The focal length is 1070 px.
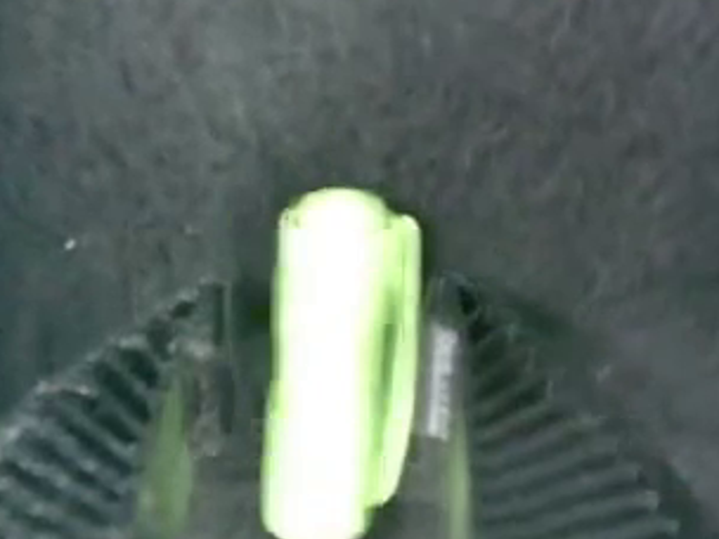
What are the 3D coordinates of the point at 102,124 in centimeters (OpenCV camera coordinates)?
(-2.9, -1.6, 11.8)

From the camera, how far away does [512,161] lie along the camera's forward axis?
0.120 meters

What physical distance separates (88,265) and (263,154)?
25 millimetres

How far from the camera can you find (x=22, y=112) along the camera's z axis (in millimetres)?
118

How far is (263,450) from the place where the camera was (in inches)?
5.21

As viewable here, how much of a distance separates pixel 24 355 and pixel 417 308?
4.9 cm

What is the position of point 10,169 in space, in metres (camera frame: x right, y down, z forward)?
(-0.040, -0.011, 0.121)

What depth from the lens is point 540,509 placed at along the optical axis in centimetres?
9.6

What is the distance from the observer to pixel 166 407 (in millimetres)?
107

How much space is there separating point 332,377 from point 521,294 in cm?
2.6

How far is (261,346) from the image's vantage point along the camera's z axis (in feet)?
0.414

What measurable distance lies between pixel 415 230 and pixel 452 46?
0.022m

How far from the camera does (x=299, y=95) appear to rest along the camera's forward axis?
4.59 inches

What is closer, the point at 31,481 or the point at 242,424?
the point at 31,481

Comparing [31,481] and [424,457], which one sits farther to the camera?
[424,457]

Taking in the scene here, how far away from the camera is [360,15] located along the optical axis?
113 millimetres

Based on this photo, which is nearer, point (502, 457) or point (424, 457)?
point (502, 457)

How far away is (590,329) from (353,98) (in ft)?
0.132

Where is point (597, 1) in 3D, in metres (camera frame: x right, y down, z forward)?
(0.025, -0.028, 0.112)

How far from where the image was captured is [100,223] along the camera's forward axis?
0.124m

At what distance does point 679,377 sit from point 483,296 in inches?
1.11
